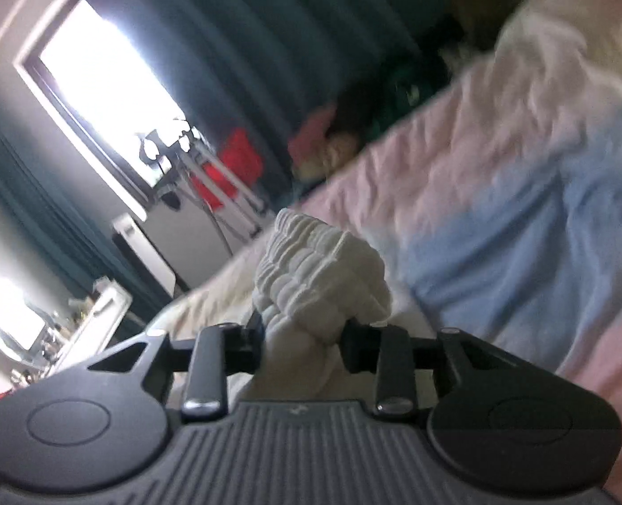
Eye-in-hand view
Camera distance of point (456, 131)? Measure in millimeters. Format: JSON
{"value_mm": 463}
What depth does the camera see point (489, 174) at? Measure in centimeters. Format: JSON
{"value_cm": 35.7}
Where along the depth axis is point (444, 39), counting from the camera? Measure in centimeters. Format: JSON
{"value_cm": 130.3}
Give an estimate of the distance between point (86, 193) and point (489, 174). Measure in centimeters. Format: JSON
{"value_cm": 202.0}
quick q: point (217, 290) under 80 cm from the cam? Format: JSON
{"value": true}
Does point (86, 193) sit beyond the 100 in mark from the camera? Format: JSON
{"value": false}
